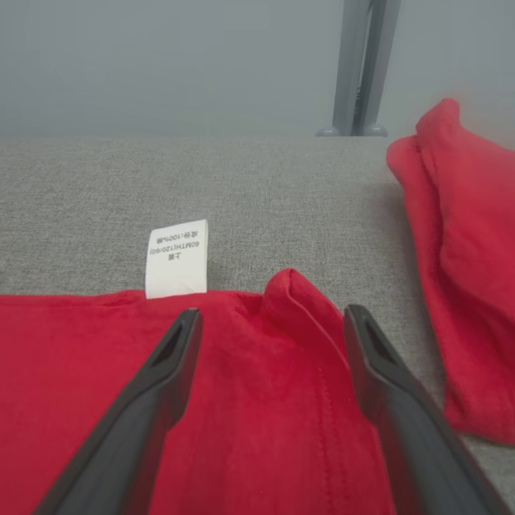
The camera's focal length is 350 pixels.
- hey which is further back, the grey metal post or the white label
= grey metal post
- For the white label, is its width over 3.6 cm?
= No
